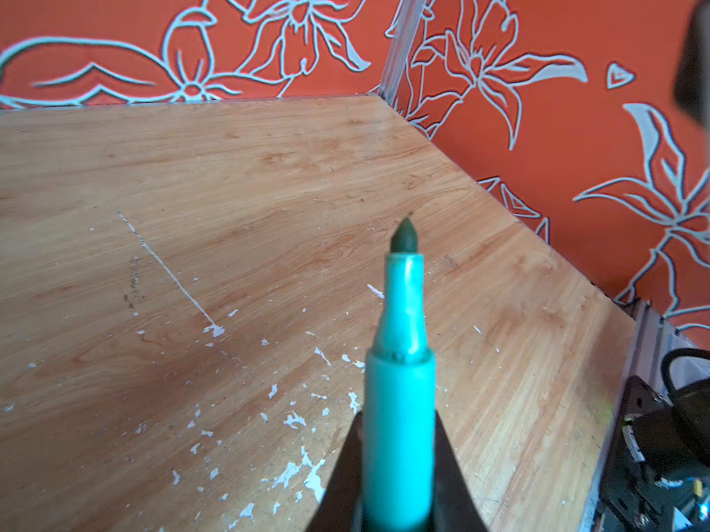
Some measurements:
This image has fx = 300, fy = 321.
Depth check: is the green pen at (400, 331) in front of the spot at pixel (661, 322) from the camera's point of view? Yes or no?
Answer:
yes
What's the depth to the spot at pixel (492, 392)? Roughly is fine.
Answer:
roughly 0.33 meters
How far off is the spot at pixel (260, 490) from whoever took this picture? Roughly is fine.
Answer:
roughly 0.24 meters
If you measured straight from the green pen at (400, 331) to the spot at pixel (331, 24) with a ruler, what would you get? Roughly is fine.
Answer:
roughly 0.70 meters
depth check: the spot at pixel (434, 36) beyond the spot at pixel (161, 475)? Yes or no?
Answer:
yes
For this image, determine the depth of the spot at pixel (331, 24). Roughly is fine.
Answer:
roughly 0.58 meters
Depth of the spot at pixel (333, 166) from the viewer? Roughly is fine.
Answer:
roughly 0.50 meters
How much is the distance from the spot at pixel (260, 490) to the spot at pixel (333, 166)? Roughly is fine.
Answer:
roughly 0.41 meters
